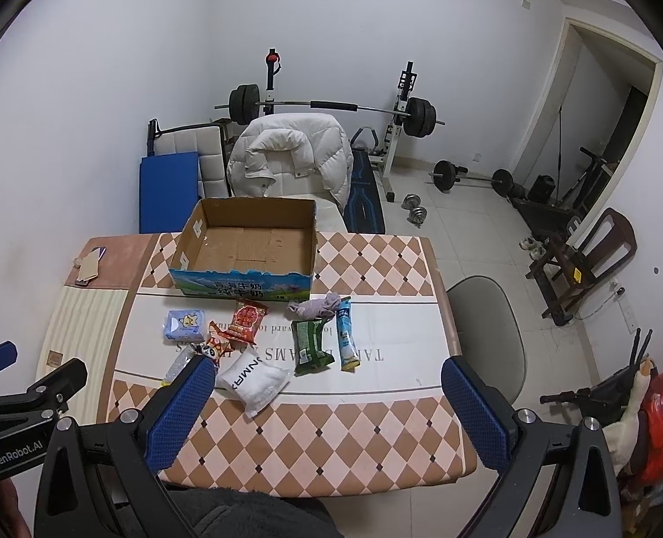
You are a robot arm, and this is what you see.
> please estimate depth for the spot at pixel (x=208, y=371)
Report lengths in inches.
4.2
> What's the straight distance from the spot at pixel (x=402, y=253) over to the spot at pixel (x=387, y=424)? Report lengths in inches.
18.6
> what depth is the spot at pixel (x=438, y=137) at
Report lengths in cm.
214.0
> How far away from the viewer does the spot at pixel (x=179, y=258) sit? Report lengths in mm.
582
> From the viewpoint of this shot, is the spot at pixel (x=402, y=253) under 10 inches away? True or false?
false
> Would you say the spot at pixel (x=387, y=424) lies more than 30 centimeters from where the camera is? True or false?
true
